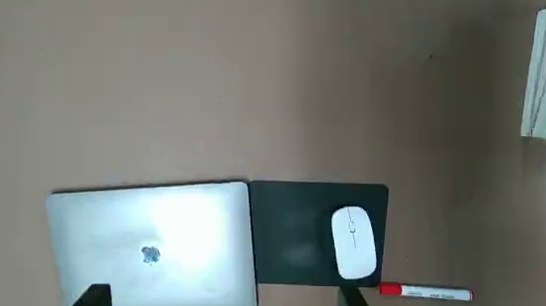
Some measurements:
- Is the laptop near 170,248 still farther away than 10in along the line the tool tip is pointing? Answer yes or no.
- yes
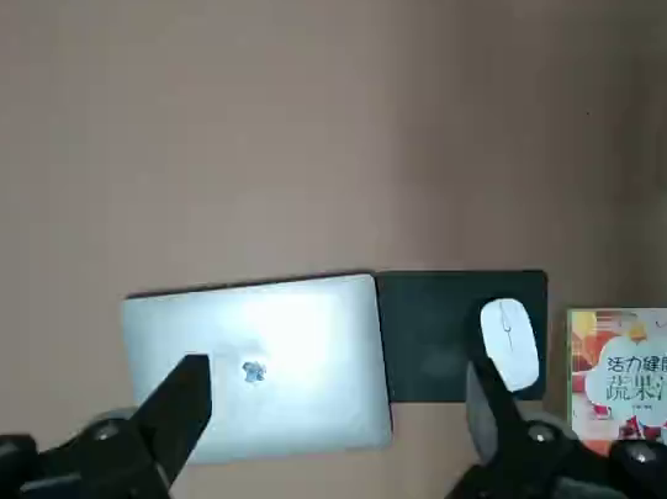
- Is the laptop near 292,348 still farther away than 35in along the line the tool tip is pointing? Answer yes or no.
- no
